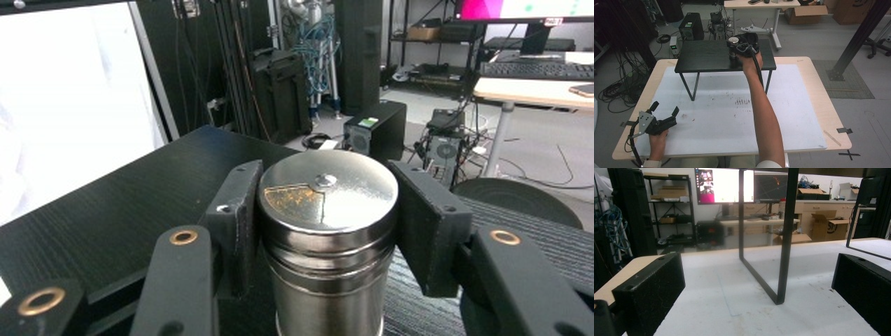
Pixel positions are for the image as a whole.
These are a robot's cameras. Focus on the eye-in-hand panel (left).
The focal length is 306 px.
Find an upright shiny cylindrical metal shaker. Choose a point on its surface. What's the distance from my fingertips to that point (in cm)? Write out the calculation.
Where the fingertips would meet: pixel (321, 184), depth ≈ 11.2 cm
Upright shiny cylindrical metal shaker: pixel (327, 231), depth ≈ 6.7 cm
Forward = object depth - fingertip depth = 6.7 - 11.2 = -4.5 cm
Right of the fingertips ≈ -0.2 cm
Down from the fingertips ≈ 0.8 cm
Straight-line distance = √(forward² + right² + down²) = √((-4.5)² + (-0.2)² + 0.8²) = 4.6 cm
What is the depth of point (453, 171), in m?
1.475
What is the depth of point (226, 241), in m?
0.071
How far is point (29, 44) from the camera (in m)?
1.275
